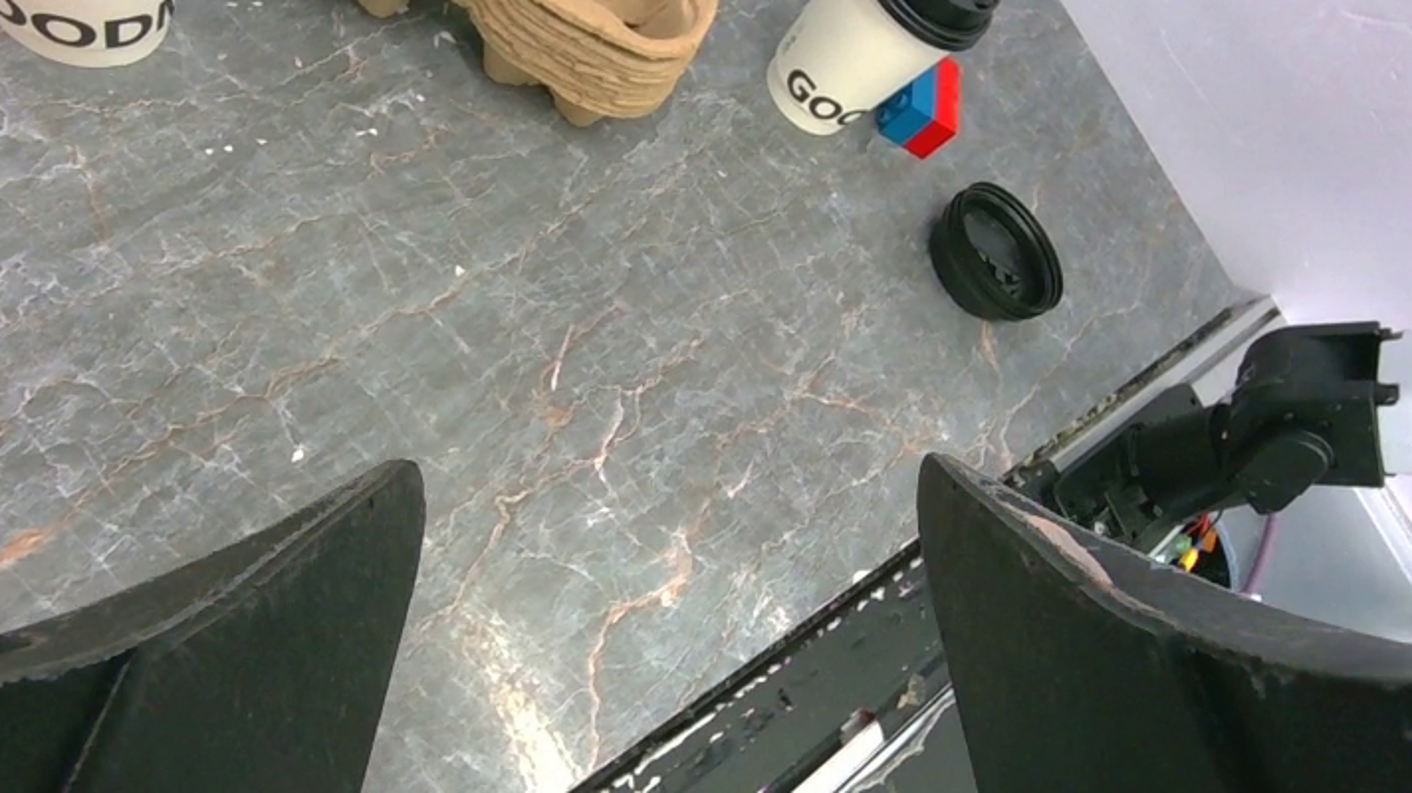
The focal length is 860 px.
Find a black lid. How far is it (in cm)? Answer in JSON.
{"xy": [988, 240], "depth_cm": 54.7}
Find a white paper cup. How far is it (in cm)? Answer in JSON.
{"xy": [901, 6], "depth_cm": 42.8}
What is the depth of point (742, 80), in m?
0.515
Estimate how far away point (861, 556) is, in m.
0.432
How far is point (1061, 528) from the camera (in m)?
0.106
